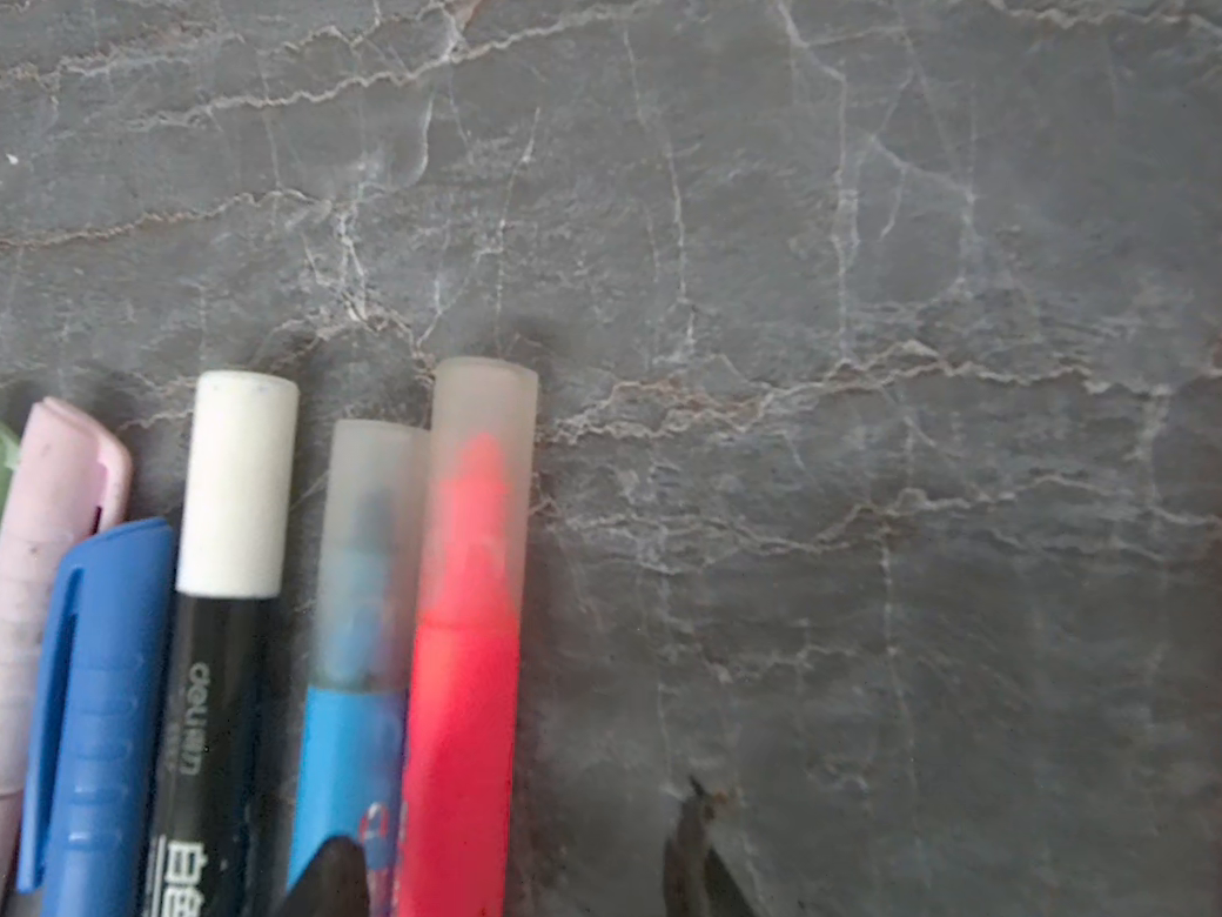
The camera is 0.119 meters above the work surface.
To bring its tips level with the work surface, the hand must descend 0.021 meters.
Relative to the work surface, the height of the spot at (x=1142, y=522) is 0.000 meters.
